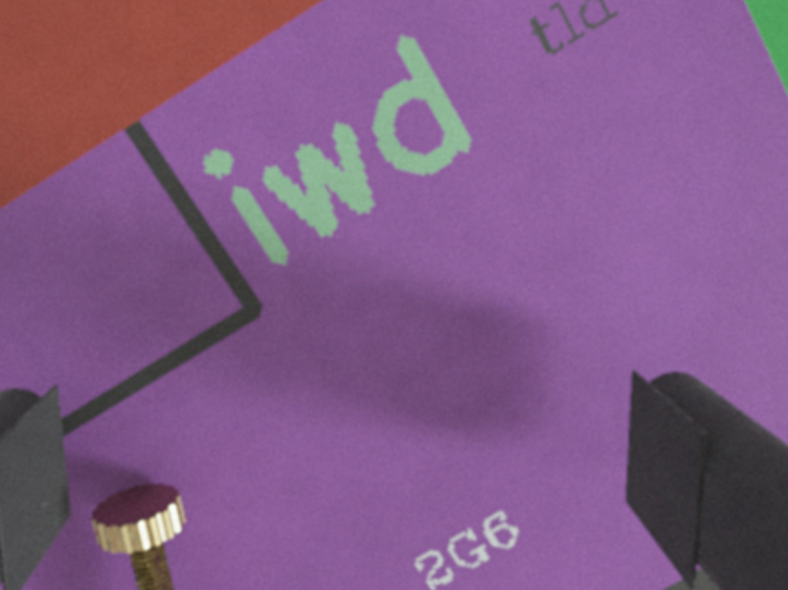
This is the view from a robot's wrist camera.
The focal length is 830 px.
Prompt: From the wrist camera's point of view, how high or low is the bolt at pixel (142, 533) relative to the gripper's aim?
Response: 1.2 cm down

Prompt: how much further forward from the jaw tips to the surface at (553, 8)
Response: 0.7 cm

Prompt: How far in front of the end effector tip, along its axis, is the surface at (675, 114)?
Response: 0.8 cm

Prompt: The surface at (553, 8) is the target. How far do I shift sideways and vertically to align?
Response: 3.2 cm to the right and 6.8 cm up

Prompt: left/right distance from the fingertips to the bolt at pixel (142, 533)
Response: 3.2 cm to the left

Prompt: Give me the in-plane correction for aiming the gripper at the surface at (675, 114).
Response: 5.2 cm to the right and 5.2 cm up

